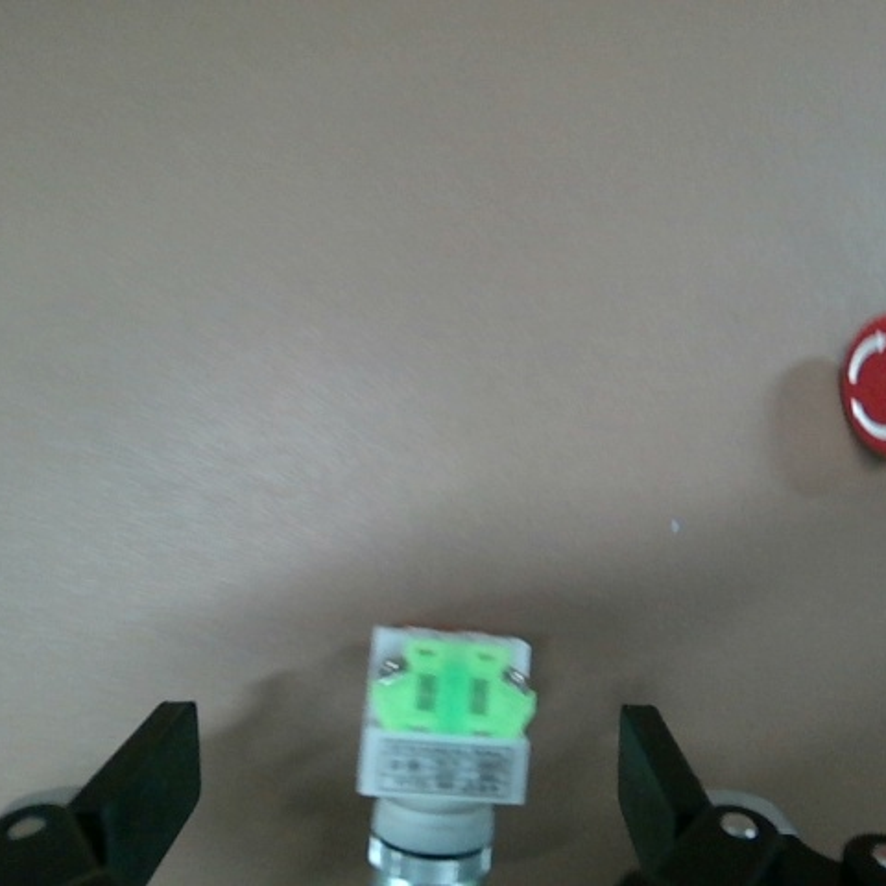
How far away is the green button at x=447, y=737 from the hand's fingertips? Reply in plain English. Right now, the green button at x=447, y=737 is 0.9 centimetres from the gripper tips.
